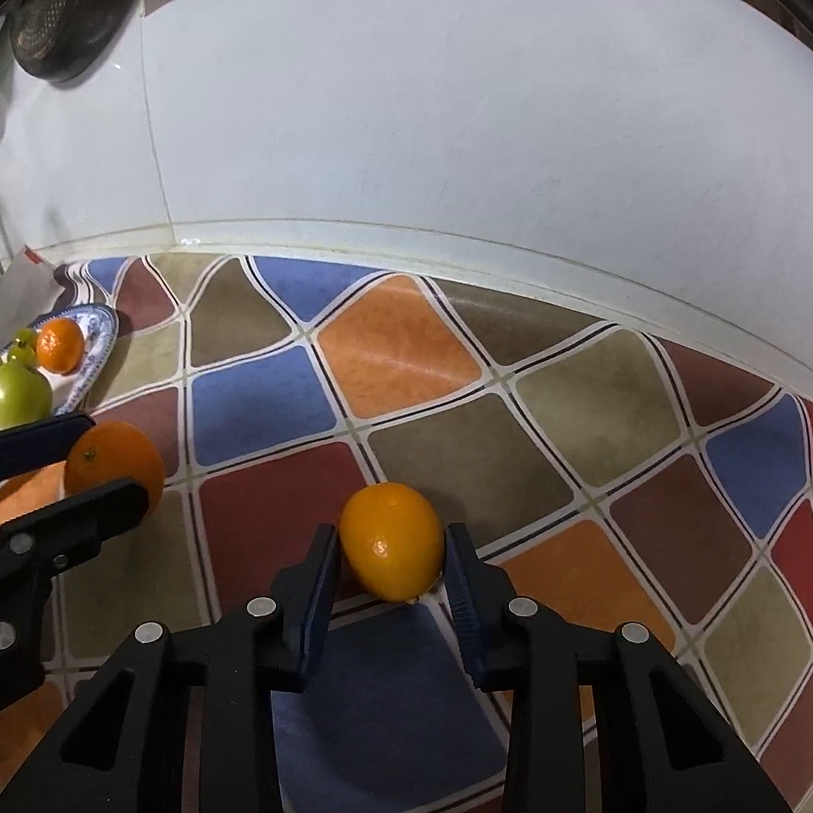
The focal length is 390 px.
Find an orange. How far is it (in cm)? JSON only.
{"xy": [390, 529], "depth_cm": 10.6}
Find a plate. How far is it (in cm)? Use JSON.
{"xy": [98, 320], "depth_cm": 23.3}
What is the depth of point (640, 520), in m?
0.14
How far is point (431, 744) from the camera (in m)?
0.09
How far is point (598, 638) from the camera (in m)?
0.07
